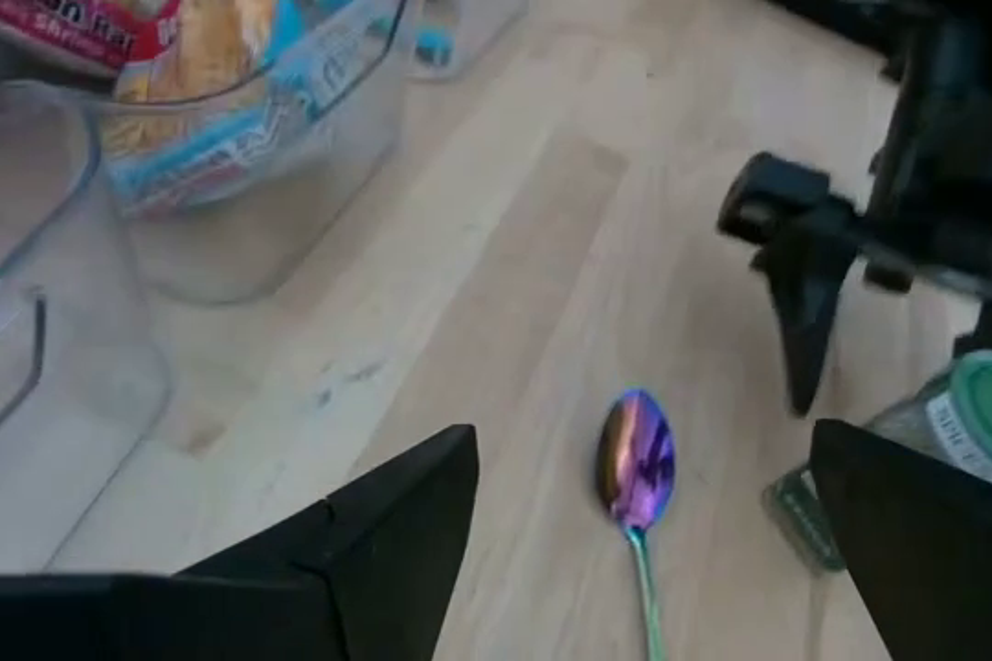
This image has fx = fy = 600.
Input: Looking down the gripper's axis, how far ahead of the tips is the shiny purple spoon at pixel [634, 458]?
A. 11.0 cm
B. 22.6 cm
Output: A
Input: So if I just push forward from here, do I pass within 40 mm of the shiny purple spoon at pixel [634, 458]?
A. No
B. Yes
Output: A
